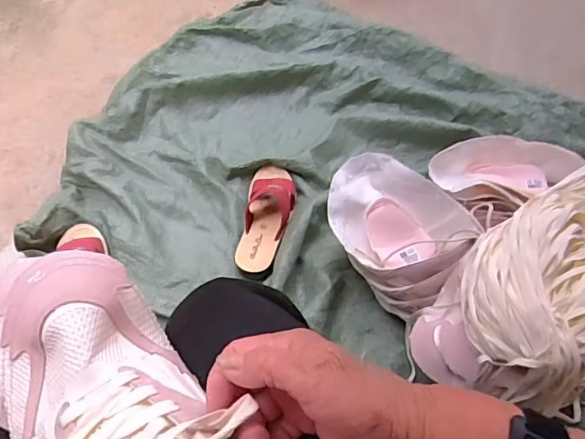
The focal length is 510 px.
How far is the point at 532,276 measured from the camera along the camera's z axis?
2.049 ft

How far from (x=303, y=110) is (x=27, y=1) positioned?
73.9cm

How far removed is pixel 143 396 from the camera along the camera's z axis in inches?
11.84

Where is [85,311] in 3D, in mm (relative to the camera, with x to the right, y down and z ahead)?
(-132, 59, 316)

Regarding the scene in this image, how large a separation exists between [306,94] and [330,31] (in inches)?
7.00

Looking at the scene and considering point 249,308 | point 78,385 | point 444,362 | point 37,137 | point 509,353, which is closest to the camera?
point 78,385

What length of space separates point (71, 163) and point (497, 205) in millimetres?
740

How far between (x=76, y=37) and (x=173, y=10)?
241 mm

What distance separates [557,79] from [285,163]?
2.453 ft

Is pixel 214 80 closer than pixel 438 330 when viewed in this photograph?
No

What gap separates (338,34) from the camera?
3.744ft

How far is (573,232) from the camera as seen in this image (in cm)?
65.4

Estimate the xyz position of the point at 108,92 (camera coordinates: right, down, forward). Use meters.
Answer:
(-0.398, -0.274, 1.071)

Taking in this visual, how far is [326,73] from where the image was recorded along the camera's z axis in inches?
42.36

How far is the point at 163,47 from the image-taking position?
44.08 inches

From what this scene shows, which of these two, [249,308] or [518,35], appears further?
[518,35]

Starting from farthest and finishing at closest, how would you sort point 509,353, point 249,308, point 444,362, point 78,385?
point 444,362, point 509,353, point 249,308, point 78,385

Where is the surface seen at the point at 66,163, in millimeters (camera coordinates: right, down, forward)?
(-427, -106, 932)

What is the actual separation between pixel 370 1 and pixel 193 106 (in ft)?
2.020

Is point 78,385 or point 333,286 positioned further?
point 333,286

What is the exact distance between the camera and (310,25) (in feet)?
3.743

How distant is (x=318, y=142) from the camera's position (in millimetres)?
992

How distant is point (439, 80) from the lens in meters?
1.115
